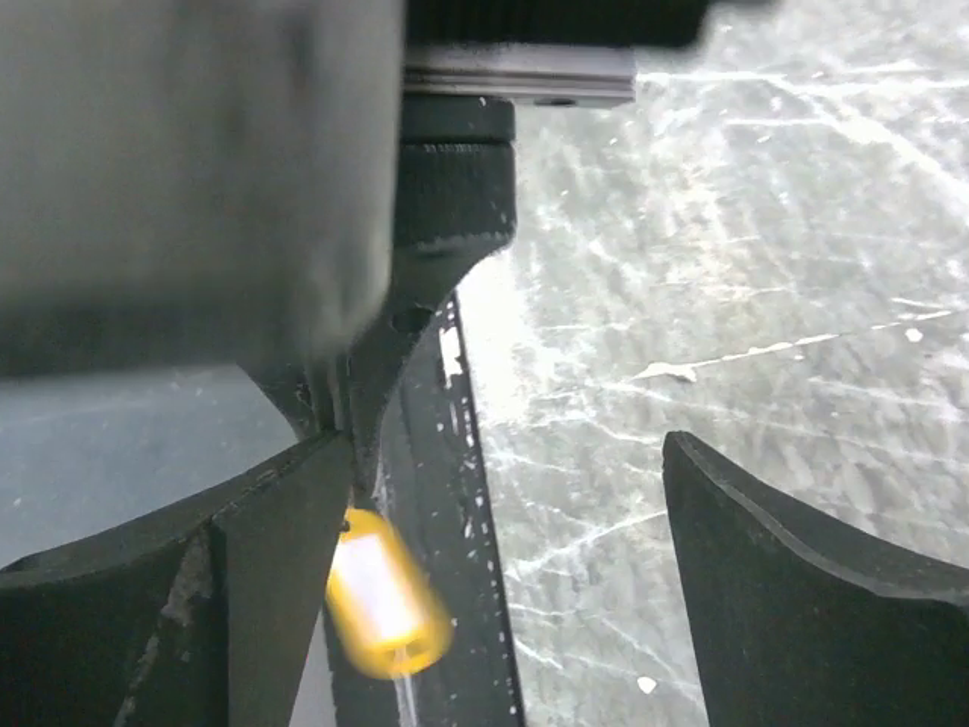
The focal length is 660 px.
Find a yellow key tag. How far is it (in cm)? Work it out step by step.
Position in the image: (392, 620)
Edge pixels: (333, 621), (418, 569)
Size in pixels = √((418 - 333)² + (621 - 569)²) = 100 px
Physical size ≈ 2.5 cm
Depth = focal length · physical size / size in pixels = 660 · 2.5 / 100 = 16.5 cm
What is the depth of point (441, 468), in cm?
40.9
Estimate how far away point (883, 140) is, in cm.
37.6
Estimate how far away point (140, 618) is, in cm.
7.1
